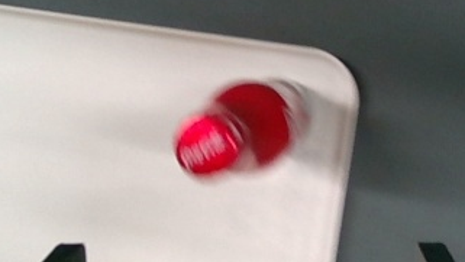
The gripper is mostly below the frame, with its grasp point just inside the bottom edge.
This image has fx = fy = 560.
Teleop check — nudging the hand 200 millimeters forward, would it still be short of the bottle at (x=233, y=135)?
nope

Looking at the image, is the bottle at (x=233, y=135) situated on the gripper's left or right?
left

